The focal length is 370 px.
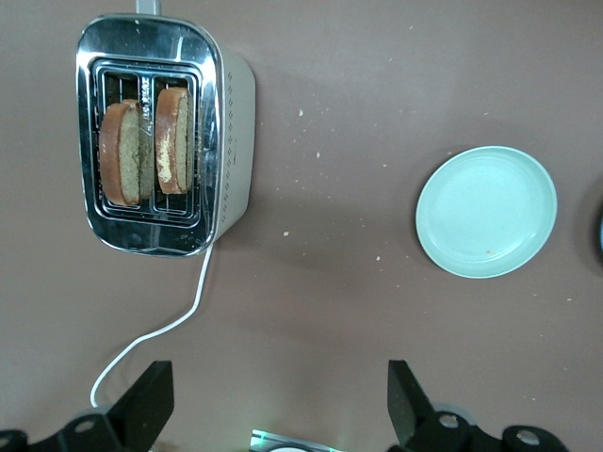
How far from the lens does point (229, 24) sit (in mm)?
506

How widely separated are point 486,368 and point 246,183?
0.506 metres

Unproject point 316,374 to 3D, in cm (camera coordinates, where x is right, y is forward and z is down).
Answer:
(2.0, 64.6, 25.6)

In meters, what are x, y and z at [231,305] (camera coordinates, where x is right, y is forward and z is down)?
(-0.125, 0.622, 0.129)

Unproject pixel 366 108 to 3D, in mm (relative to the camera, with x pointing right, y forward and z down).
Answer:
(89, 522, -174)

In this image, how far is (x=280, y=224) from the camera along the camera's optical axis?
57.7cm

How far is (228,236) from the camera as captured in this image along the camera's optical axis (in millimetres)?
590

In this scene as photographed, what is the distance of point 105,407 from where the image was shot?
702 millimetres

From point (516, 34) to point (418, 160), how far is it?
0.204 m

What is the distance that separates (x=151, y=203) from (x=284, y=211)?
22.0 centimetres

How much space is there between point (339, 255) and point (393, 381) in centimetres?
44.4

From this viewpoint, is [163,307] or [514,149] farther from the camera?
[163,307]

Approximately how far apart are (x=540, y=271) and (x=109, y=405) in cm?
80.6

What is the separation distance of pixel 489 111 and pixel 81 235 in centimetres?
66.7

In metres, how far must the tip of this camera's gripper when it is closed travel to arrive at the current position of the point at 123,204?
0.284

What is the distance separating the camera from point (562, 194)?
1.751ft

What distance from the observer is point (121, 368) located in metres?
0.675

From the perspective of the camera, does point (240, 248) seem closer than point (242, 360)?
Yes

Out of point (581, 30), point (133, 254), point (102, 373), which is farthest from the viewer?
point (102, 373)

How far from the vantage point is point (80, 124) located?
0.378m

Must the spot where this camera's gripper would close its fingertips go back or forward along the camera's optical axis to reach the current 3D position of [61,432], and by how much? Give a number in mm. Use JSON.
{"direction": "back", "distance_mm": 63}

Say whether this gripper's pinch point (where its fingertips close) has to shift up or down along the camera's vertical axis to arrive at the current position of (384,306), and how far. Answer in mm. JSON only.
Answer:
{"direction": "down", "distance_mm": 64}

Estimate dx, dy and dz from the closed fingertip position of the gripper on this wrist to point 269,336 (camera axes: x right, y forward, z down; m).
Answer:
(-0.050, 0.468, 0.122)

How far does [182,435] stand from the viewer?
0.707 meters

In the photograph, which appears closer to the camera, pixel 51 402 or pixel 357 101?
pixel 357 101

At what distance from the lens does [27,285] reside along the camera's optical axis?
643mm

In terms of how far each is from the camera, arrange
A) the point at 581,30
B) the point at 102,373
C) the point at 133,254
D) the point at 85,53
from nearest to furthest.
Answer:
the point at 85,53, the point at 581,30, the point at 133,254, the point at 102,373
